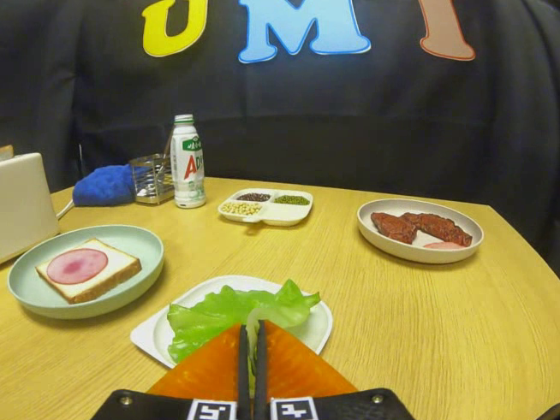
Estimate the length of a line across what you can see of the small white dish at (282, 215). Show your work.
Physical span: about 16.6 cm
Edge pixels: (221, 202), (310, 210)
Span in pixels = sqrt((310 - 221)^2 + (210 - 202)^2) = 89 px
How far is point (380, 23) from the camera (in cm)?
51.3
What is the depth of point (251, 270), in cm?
33.3
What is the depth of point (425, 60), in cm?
48.8
